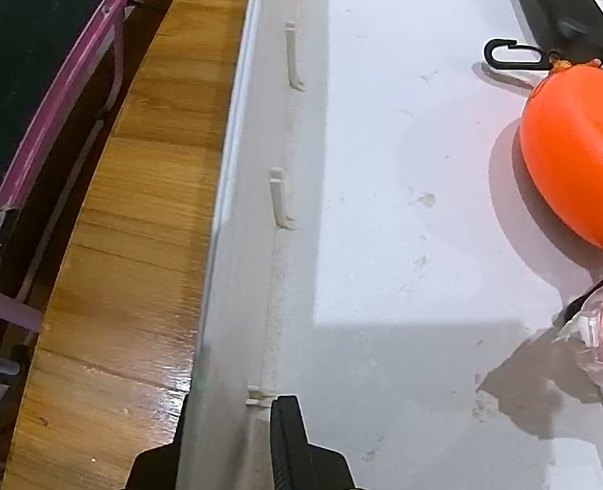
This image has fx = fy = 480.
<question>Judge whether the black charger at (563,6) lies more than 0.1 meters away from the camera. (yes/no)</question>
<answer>yes</answer>
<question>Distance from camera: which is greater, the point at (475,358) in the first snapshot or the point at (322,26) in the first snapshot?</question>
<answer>point at (322,26) in the first snapshot</answer>
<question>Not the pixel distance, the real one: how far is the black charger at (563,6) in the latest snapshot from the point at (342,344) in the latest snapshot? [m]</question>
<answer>0.190</answer>
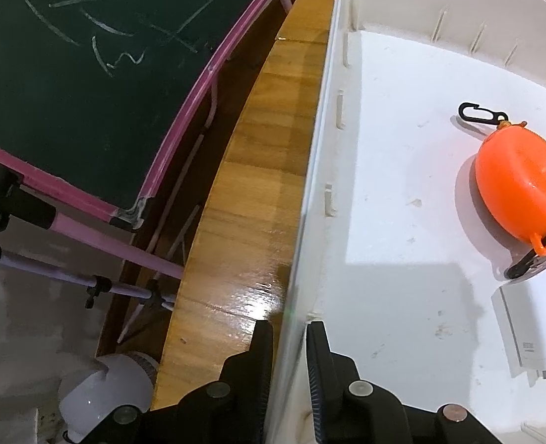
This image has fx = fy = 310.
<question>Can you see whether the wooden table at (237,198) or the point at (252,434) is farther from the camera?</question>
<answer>wooden table at (237,198)</answer>
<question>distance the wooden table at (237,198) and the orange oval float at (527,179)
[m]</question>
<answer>0.166</answer>
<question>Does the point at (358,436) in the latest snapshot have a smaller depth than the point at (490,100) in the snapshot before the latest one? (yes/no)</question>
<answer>yes</answer>
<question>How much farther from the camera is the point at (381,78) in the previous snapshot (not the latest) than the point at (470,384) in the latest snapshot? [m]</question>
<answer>0.061</answer>
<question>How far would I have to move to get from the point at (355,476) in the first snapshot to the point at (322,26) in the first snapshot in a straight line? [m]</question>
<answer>0.180</answer>
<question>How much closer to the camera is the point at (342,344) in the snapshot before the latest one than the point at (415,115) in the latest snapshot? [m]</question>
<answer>0.032</answer>
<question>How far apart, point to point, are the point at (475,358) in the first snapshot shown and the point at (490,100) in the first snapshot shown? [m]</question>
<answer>0.109</answer>
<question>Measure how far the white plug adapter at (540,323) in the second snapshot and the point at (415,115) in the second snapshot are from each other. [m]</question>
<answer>0.154</answer>
